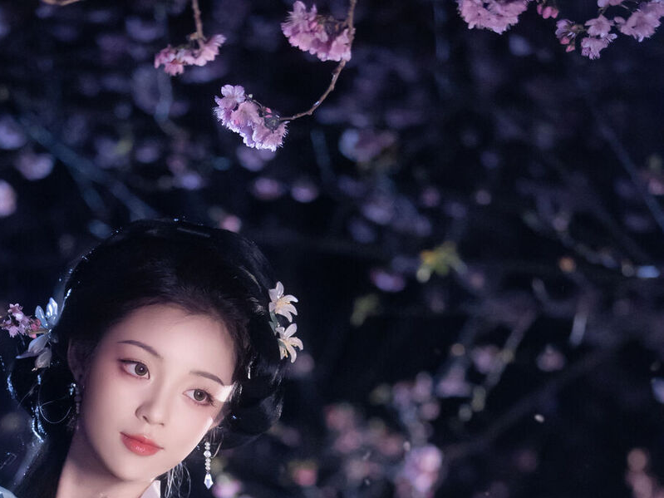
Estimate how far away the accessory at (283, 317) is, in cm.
306.0
